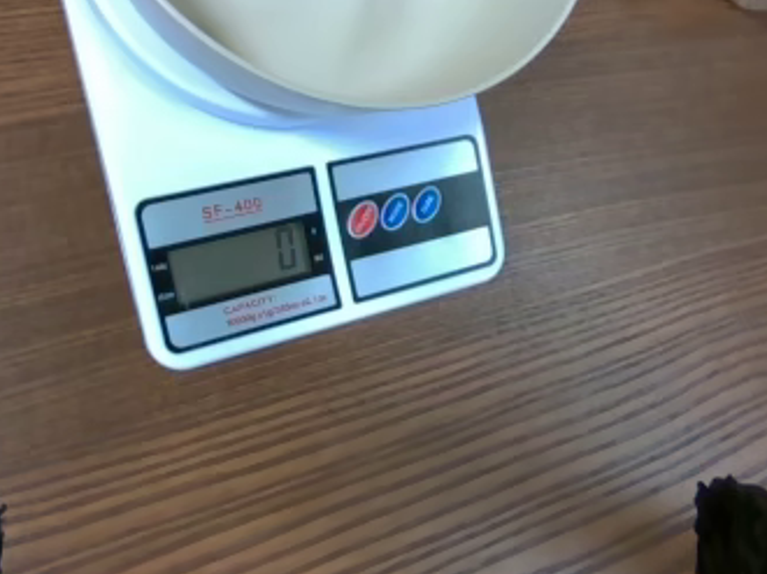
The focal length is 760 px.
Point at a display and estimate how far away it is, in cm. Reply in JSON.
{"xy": [233, 266], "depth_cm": 27.5}
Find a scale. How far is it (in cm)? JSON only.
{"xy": [305, 221], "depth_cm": 28.5}
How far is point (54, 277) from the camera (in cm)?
26.9
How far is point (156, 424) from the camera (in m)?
0.277
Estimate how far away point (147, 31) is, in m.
0.247
